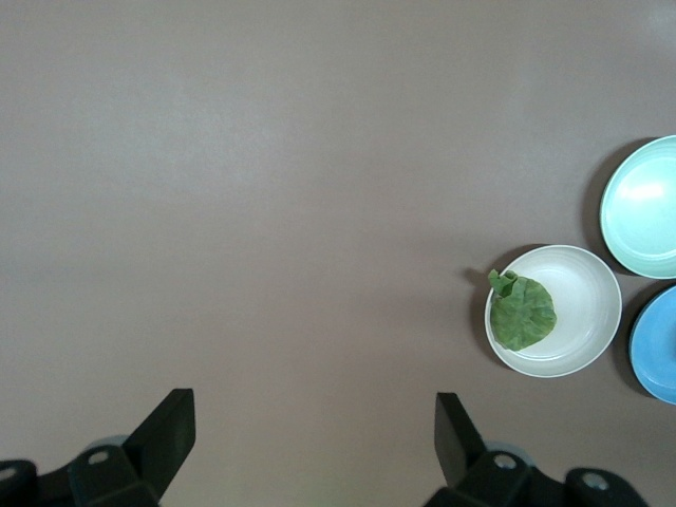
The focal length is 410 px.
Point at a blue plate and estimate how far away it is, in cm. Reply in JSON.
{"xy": [653, 335], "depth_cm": 59.8}
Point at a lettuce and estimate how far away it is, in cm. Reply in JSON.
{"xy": [522, 308], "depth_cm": 57.7}
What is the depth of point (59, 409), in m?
0.623
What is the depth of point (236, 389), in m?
0.622
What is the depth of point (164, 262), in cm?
58.7
